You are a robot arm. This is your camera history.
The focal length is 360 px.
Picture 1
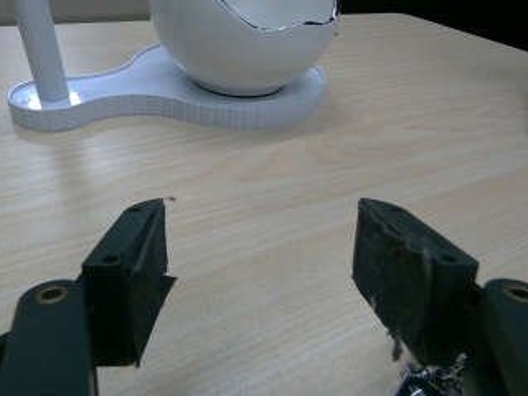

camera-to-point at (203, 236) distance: 6.8 inches
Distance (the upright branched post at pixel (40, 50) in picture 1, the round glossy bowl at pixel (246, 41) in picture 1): 5.2 inches
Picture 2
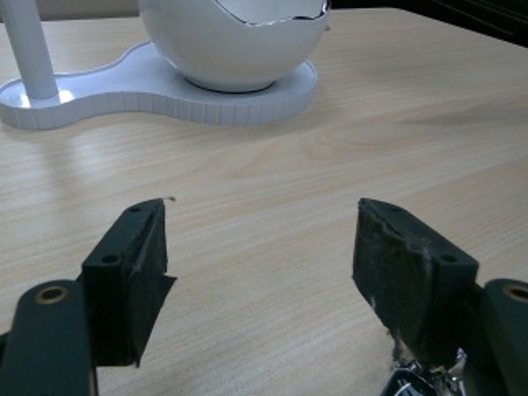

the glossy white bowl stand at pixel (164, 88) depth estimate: 10.2 inches
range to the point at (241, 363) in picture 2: 5.0 inches
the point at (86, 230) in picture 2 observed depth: 6.4 inches
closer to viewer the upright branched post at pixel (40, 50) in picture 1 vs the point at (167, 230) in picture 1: The point at (167, 230) in picture 1
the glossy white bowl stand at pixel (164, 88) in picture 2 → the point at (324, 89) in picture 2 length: 5.9 inches
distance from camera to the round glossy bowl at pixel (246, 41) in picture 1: 8.7 inches
